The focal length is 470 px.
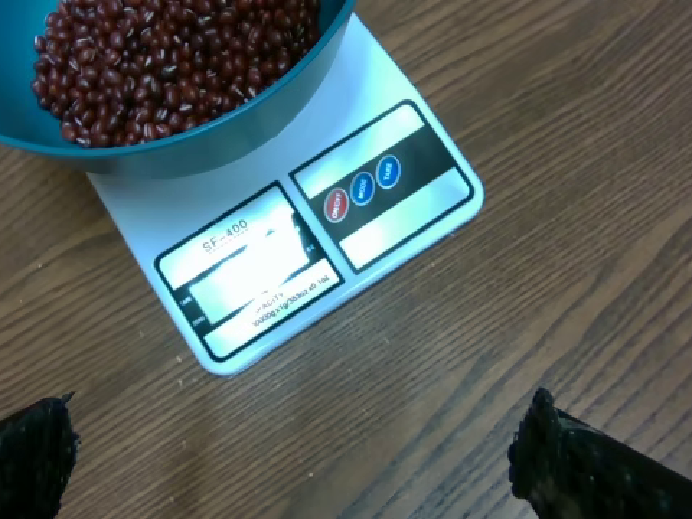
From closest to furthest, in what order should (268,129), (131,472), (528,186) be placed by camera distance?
(268,129) < (131,472) < (528,186)

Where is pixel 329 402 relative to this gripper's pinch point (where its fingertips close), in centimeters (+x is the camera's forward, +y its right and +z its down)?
(11.9, 0.2, 3.1)

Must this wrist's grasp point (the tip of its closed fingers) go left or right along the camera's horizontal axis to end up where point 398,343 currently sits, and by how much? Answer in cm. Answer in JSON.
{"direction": "right", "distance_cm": 3.3}

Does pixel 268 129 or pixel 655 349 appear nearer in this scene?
pixel 268 129

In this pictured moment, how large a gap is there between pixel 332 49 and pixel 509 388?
16.2cm

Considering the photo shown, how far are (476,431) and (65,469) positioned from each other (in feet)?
0.563

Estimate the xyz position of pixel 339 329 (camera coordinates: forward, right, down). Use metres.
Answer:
(0.220, -0.004, 0.033)

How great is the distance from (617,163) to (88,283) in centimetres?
26.8

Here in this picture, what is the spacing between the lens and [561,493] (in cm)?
8.7

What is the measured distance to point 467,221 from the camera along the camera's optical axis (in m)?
0.224

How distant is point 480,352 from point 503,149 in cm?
10.2

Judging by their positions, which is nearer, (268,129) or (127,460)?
(268,129)

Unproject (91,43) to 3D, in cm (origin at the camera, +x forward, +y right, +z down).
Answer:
(19.0, -10.9, -9.2)

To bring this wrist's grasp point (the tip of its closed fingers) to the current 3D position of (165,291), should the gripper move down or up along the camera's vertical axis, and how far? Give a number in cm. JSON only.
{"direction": "up", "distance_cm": 2.0}

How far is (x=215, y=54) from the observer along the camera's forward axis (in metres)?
0.184

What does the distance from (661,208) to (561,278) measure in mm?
61

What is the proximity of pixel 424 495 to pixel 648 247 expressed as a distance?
0.155m

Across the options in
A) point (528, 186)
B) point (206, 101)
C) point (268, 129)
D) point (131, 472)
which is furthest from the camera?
point (528, 186)

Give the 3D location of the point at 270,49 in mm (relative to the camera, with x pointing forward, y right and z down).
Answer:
(189, -31, -86)

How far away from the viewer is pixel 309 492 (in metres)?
0.205

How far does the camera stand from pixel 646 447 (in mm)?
214

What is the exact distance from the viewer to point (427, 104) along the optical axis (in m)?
0.245

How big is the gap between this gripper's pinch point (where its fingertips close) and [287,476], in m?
0.129

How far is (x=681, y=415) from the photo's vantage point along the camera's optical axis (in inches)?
8.56

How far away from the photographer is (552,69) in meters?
0.252

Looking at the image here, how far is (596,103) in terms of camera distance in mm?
248

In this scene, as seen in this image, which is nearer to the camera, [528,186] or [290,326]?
[290,326]
